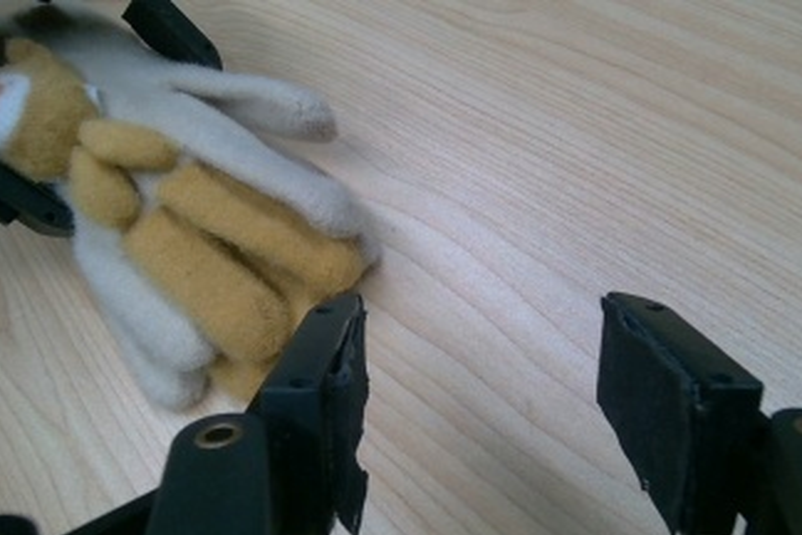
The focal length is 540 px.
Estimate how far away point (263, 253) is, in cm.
16.1
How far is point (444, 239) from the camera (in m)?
0.181
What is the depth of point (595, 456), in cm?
14.1
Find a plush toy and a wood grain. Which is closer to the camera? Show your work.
Plush toy: at (221, 231), depth ≈ 16.1 cm
Wood grain: at (686, 154), depth ≈ 18.3 cm
Depths: 16.1 < 18.3
Answer: plush toy
